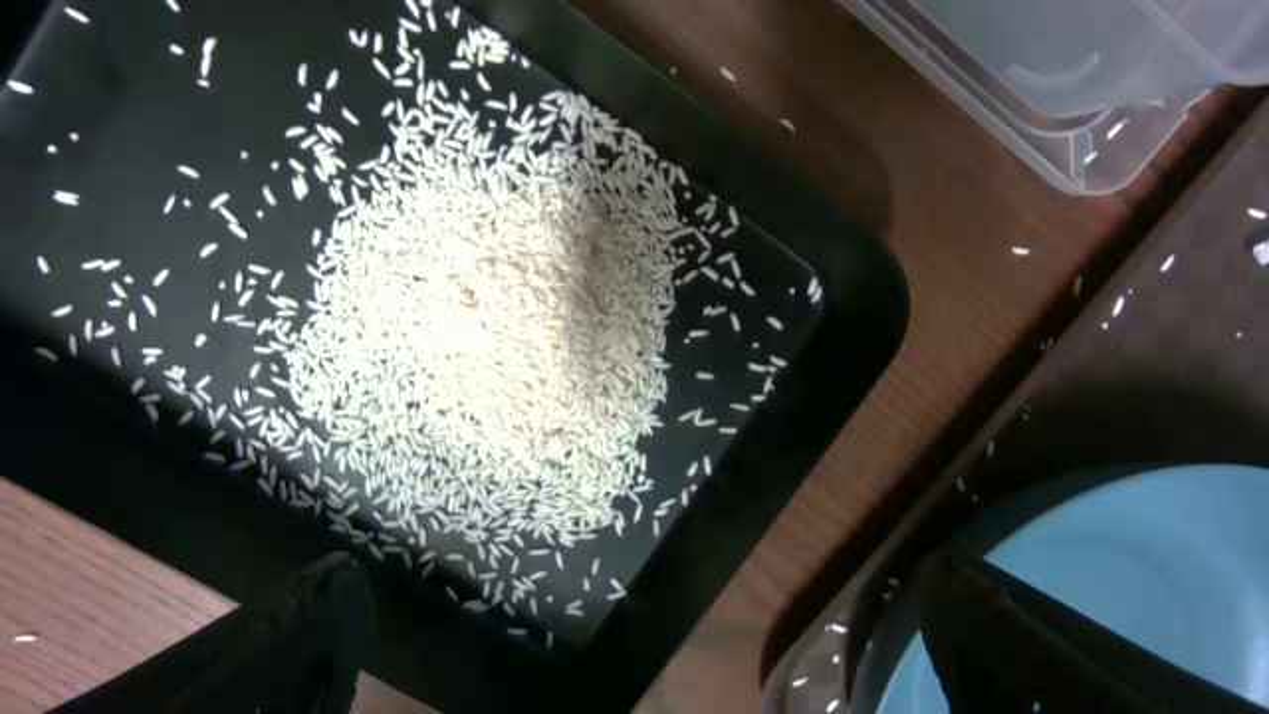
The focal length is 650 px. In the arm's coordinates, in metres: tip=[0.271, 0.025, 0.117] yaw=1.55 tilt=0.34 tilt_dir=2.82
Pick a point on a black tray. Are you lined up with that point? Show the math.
Black tray: at (121, 469)
Going straight down, the gripper lands at: (598, 410)
Offset right in the image ~ -0.146 m
Offset up in the image ~ -0.015 m
Image right, in the arm's axes = (cos(yaw), sin(yaw)) = (cos(1.55), sin(1.55)) = (0.021, 1.000)
Image up, in the arm's axes = (-sin(yaw), cos(yaw)) = (-1.000, 0.021)
Move = offset right * image right + offset up * image up = -0.146 * (0.021, 1.000) + (-0.015) * (-1.000, 0.021) = (0.012, -0.146) m
New position = tip + move = (0.271, 0.025) + (0.012, -0.146) = (0.283, -0.121) m
Length of the move = sqrt(0.012**2 + (-0.146)**2) = 0.146 m
Lined up (within 0.02 m)? 0.146 >= 0.02, so no
